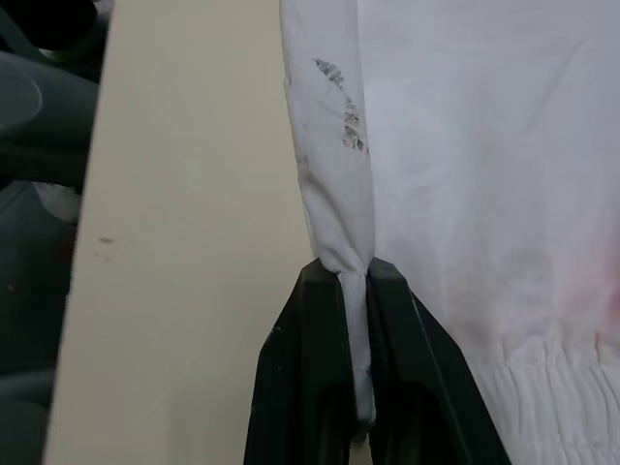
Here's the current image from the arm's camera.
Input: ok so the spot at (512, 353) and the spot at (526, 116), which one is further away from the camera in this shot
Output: The spot at (526, 116)
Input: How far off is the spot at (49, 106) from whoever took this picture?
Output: Around 31.4 cm
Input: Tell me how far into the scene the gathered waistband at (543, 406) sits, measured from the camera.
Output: Around 8.2 cm
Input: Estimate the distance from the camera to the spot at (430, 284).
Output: Around 9.4 cm
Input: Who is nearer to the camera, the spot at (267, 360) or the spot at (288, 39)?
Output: The spot at (267, 360)
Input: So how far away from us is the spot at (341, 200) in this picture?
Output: Around 7.8 cm
